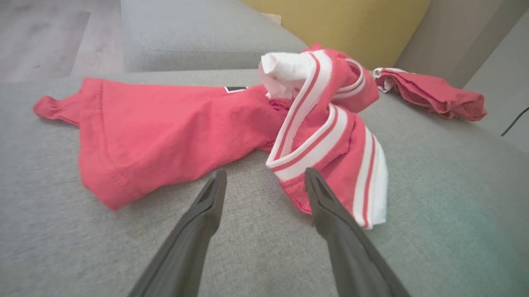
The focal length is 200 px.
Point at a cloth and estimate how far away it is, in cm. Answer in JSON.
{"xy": [425, 90], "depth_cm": 33.0}
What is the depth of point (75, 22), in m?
1.365
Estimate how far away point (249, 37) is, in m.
0.569
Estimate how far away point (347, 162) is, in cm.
15.3
